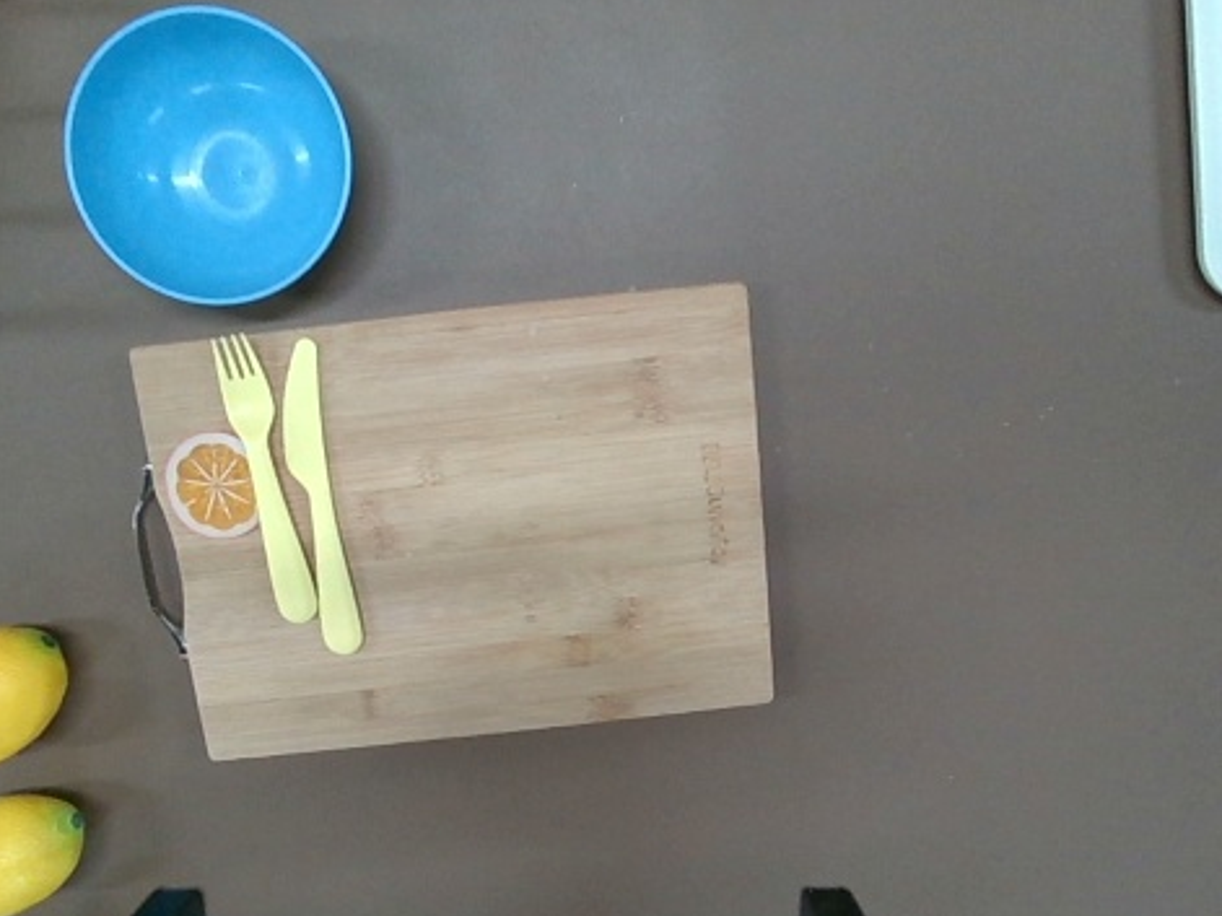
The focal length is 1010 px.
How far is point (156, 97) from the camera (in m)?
0.49
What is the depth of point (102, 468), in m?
0.55
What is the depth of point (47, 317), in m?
0.54
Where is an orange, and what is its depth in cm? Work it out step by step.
Location: (211, 486)
Opposite edges: (210, 434), (210, 535)
Size in the image = 535 − 434 = 101 px
Physical size ≈ 5.5 cm
Depth = focal length × physical size / size in the image = 1010 × 5.5 / 101 = 55.0 cm
